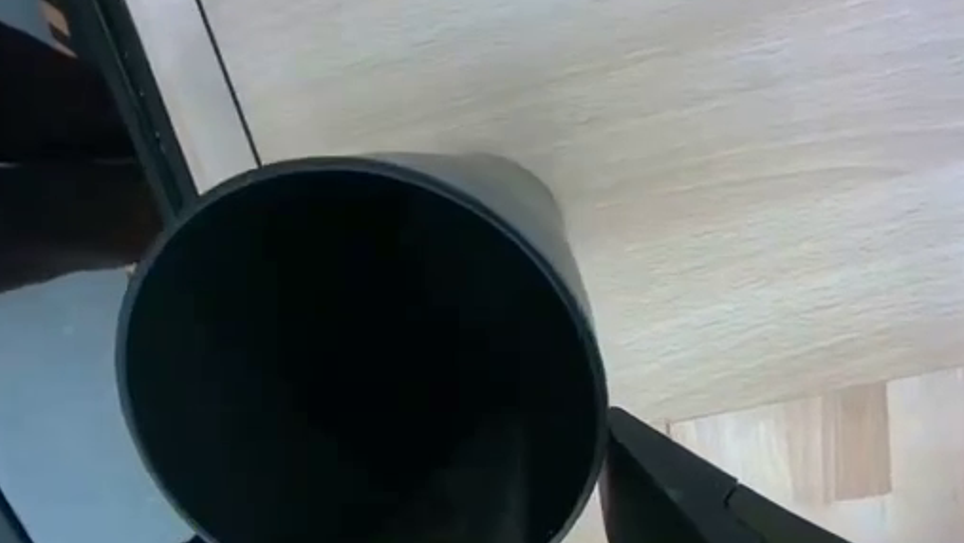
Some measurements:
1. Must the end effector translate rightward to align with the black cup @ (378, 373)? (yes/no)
No.
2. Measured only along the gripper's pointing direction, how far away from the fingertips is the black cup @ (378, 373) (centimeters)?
~5.6 cm.
